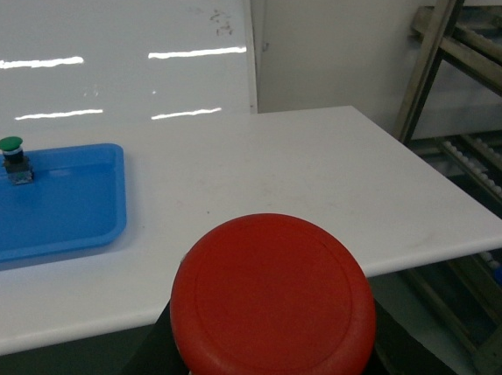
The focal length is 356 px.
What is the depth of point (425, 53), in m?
1.105
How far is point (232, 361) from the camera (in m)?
0.060
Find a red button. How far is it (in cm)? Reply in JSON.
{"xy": [274, 298], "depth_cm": 6.7}
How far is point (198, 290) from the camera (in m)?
0.068
